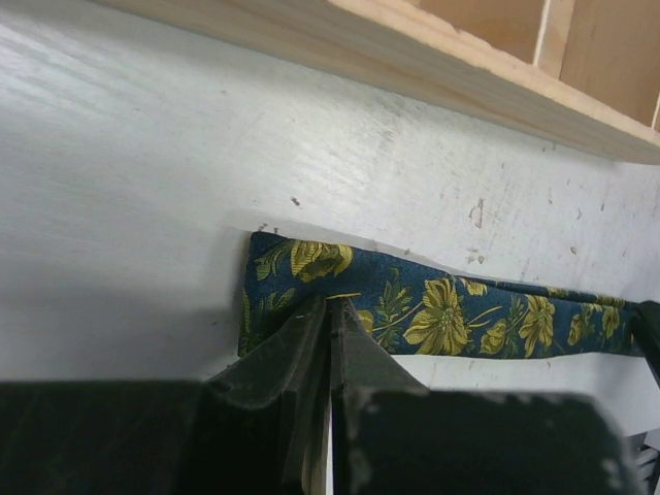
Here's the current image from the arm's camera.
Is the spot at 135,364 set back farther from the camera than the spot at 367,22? yep
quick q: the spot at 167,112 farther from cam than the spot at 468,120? nope
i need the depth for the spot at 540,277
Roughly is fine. 27 cm
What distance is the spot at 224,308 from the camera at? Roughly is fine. 14 cm
